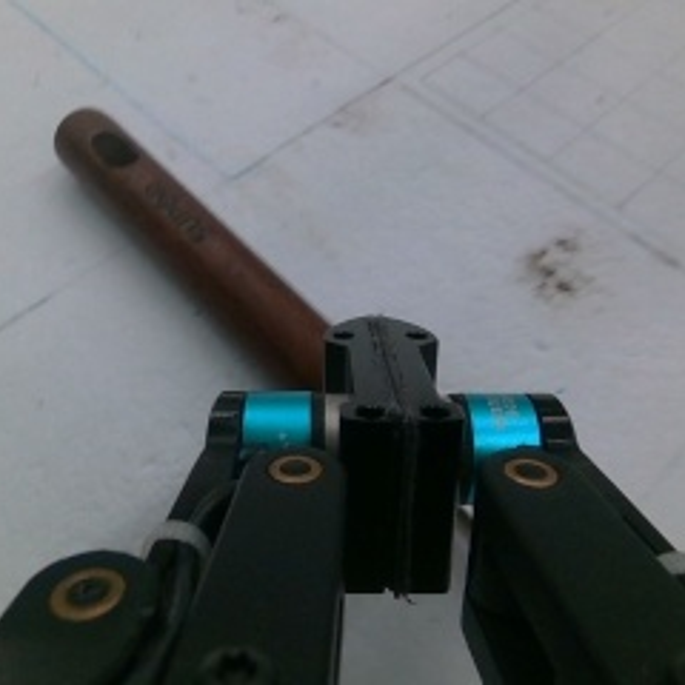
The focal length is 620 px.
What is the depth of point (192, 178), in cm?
16.8
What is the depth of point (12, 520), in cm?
12.0
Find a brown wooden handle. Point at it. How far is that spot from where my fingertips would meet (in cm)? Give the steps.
Where the fingertips would meet: pixel (367, 383), depth ≈ 11.4 cm
Brown wooden handle: pixel (252, 298), depth ≈ 12.7 cm
Ahead = object depth − fingertip depth = 12.7 − 11.4 = 1.3 cm
Right of the fingertips ≈ -2.2 cm
Down from the fingertips ≈ -1.7 cm
Straight-line distance = √(ahead² + right² + down²) = √(1.3² + (-2.2)² + (-1.7)²) = 3.1 cm
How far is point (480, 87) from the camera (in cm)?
18.9
